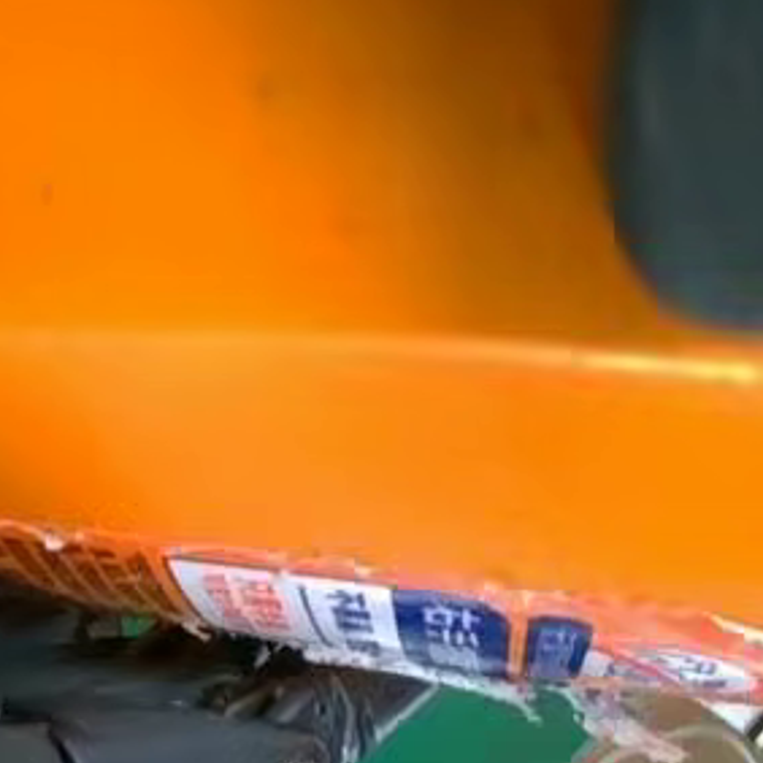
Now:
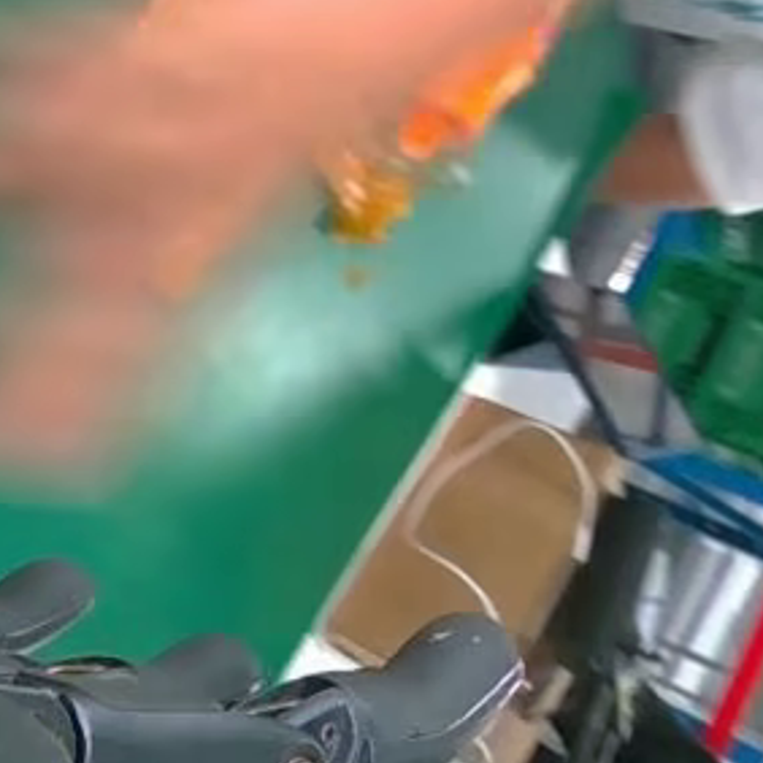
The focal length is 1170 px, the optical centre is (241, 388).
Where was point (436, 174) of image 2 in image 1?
hidden
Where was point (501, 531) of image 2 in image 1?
out of view
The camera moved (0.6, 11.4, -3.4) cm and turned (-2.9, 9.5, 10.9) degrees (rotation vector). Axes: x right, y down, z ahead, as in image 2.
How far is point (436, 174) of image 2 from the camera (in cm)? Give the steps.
In image 1: hidden, so can't triangulate
Estimated depth ~ 71.9 cm
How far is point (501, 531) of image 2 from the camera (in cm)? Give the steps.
In image 1: out of view, so can't triangulate
Estimated depth ~ 83.4 cm
